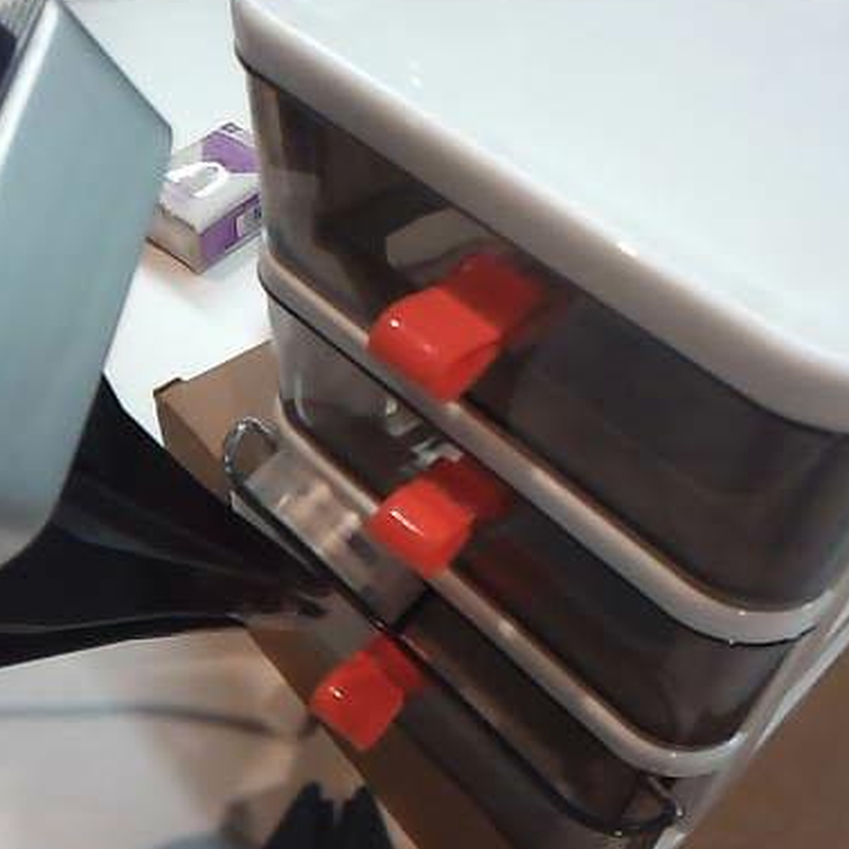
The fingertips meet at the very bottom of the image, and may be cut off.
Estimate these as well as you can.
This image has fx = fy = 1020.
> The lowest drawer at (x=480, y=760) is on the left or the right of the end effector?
right
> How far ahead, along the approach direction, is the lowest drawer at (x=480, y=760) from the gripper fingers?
8.8 centimeters
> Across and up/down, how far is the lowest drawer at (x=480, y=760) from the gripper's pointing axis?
1.7 centimeters right, 9.2 centimeters down
